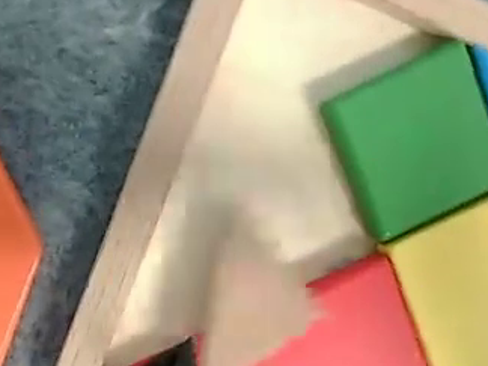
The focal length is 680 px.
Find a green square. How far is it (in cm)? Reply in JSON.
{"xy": [411, 134], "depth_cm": 16.1}
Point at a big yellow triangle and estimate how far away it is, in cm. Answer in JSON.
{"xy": [485, 274], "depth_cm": 16.7}
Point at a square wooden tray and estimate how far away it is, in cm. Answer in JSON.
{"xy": [301, 11], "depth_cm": 16.0}
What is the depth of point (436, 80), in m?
0.160
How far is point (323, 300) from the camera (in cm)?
16.3
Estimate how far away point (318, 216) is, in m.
0.167
